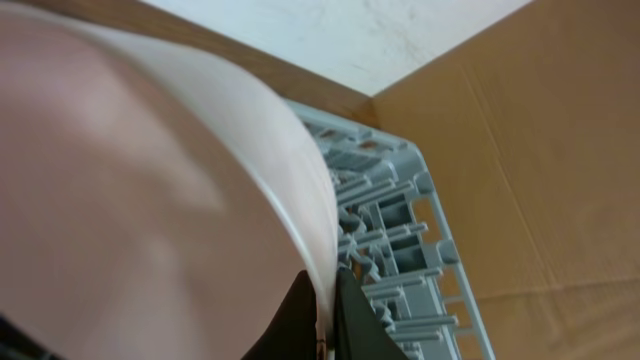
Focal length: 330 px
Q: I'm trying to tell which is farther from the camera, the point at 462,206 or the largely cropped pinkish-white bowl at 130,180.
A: The point at 462,206
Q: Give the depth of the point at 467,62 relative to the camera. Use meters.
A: 0.529 m
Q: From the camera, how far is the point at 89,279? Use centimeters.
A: 13.3 cm
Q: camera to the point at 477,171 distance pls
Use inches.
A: 20.4 in
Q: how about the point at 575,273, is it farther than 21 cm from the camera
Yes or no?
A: Yes
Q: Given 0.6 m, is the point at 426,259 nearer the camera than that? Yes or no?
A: Yes
